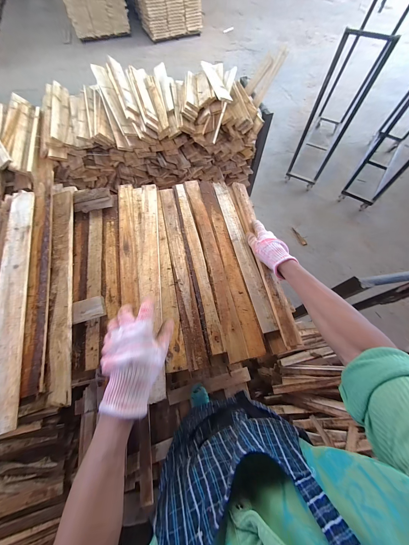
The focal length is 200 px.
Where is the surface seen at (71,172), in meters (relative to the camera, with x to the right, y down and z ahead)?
(-0.703, -0.530, 1.045)

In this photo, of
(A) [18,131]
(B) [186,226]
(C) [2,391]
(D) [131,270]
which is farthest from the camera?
(A) [18,131]

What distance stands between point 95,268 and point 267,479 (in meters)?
0.49

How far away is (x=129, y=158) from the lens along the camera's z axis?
110.0 centimetres

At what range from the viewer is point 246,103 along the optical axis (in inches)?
47.40

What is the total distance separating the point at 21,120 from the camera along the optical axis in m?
1.01

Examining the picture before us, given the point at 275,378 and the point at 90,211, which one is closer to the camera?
the point at 90,211

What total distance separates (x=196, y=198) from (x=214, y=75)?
1104 millimetres

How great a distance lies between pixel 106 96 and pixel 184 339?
1313mm

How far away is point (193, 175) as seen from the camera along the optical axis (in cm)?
137.3

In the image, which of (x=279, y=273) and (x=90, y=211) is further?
(x=90, y=211)

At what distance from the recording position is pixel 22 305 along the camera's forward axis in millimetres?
371

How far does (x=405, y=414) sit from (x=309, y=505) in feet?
0.43

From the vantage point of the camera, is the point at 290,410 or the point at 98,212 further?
the point at 290,410

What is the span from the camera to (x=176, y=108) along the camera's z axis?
1082 mm

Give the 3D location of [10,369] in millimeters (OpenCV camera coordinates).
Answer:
(-302, 149, 321)

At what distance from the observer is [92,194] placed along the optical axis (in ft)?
1.82

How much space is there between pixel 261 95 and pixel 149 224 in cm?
123.7

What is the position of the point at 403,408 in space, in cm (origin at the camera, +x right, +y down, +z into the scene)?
(21.1, 14.3, 22.0)

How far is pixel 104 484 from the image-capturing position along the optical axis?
261 millimetres

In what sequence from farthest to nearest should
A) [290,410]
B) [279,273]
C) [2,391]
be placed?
[290,410] > [279,273] > [2,391]

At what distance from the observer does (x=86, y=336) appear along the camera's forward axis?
426mm

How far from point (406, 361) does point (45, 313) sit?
1.918 feet
